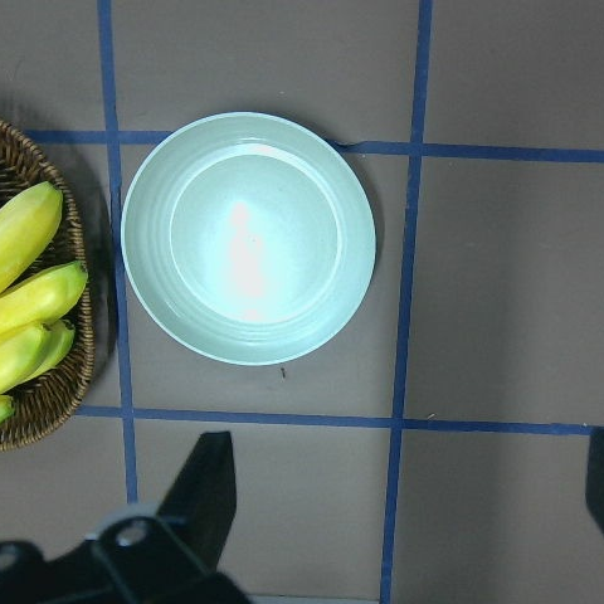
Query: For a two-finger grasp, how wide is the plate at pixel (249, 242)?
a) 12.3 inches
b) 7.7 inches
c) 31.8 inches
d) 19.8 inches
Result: b) 7.7 inches
